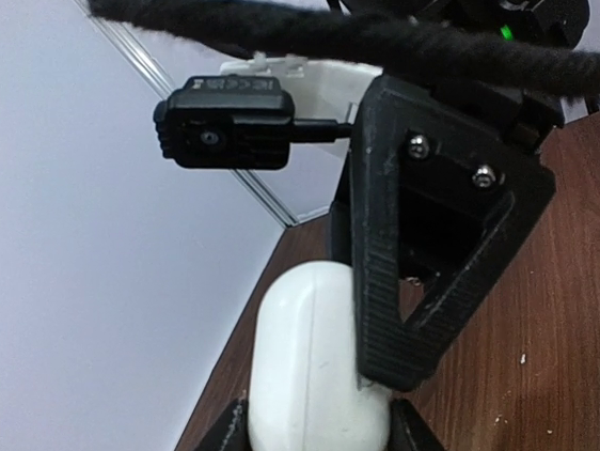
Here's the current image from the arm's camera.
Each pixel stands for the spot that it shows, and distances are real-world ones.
need distance the spot at pixel x=487, y=227 to the spot at pixel x=142, y=325
Roughly is fine.
24 inches
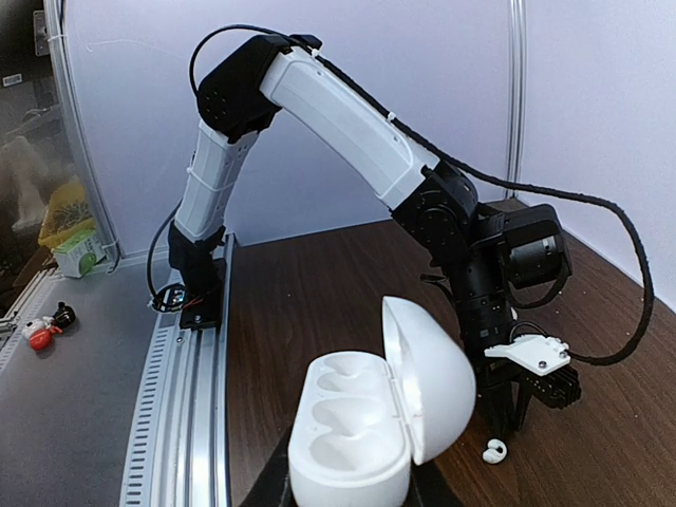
need distance the spot at pixel x=619, y=169 to the spot at pixel x=226, y=426
Roughly is fine.
30 inches
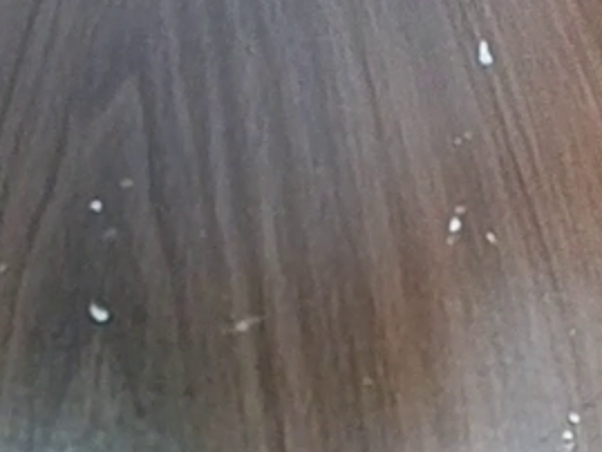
need distance the spot at pixel x=126, y=12 to the spot at pixel x=368, y=106
Roughly is fine.
2 inches
